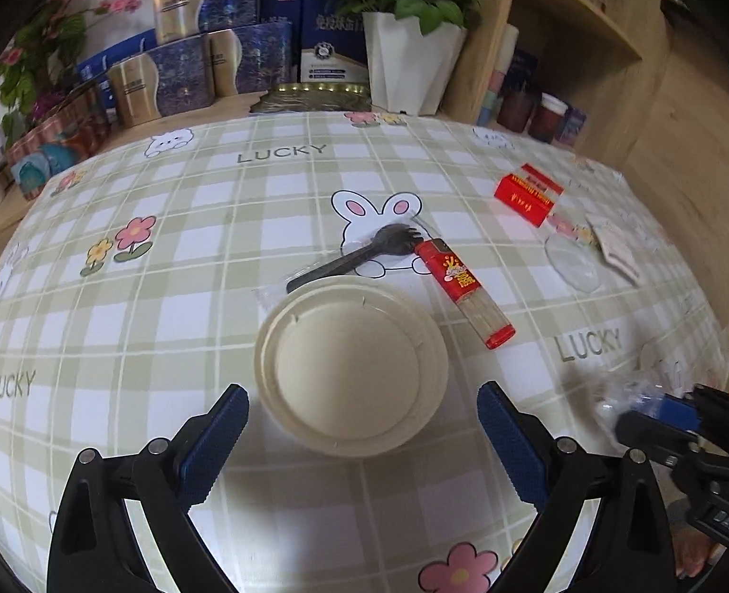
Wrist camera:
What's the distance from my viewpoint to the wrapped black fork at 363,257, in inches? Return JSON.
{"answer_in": 7.4}
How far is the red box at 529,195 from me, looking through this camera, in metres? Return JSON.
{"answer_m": 0.232}
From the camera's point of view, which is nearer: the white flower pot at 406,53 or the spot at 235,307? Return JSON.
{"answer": "spot at 235,307"}
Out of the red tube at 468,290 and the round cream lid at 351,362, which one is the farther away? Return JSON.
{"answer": "red tube"}
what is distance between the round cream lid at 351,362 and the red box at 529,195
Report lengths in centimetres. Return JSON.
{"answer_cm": 22.4}
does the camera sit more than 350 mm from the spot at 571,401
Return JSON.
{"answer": false}
